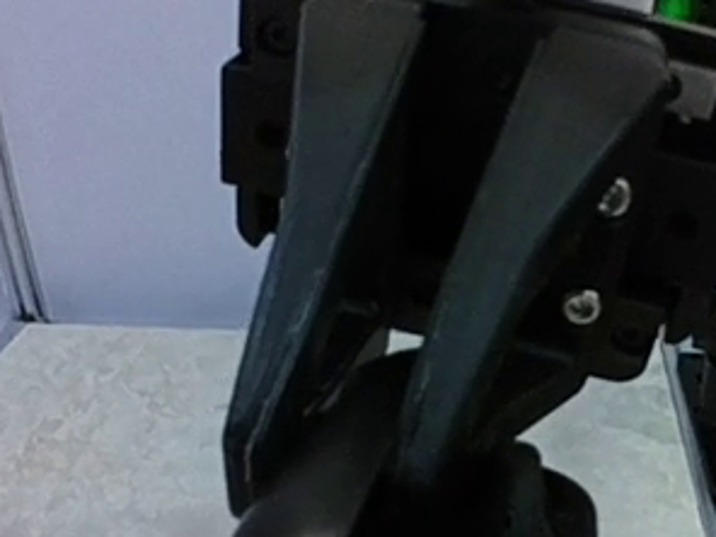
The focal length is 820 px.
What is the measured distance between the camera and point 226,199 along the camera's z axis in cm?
87.4

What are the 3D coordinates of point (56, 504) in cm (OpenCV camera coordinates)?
(-25.1, 18.8, 63.1)

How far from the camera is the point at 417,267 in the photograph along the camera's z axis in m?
0.15

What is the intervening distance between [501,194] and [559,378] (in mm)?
47

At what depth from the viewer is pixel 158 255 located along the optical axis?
923 mm

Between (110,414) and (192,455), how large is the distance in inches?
4.50

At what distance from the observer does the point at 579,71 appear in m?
0.12

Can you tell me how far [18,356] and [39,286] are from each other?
15.2 centimetres

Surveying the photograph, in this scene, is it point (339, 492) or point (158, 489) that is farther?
point (158, 489)

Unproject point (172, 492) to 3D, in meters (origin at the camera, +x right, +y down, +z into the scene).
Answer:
(-0.152, 0.177, 0.639)

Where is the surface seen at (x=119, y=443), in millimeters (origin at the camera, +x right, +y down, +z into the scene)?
(-213, 151, 701)

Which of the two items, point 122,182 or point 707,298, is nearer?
point 707,298

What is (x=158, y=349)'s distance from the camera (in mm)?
842

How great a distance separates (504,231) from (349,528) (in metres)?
0.04

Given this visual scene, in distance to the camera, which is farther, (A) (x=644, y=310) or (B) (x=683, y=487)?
(B) (x=683, y=487)

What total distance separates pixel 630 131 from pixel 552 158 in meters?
0.01

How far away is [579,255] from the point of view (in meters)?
0.13

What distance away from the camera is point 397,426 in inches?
3.35

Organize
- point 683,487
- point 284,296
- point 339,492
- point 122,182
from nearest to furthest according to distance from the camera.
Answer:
1. point 339,492
2. point 284,296
3. point 683,487
4. point 122,182

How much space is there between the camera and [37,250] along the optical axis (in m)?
0.96

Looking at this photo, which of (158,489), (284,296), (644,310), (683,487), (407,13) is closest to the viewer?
(284,296)

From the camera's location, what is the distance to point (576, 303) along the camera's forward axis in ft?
0.44

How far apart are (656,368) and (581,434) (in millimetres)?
126
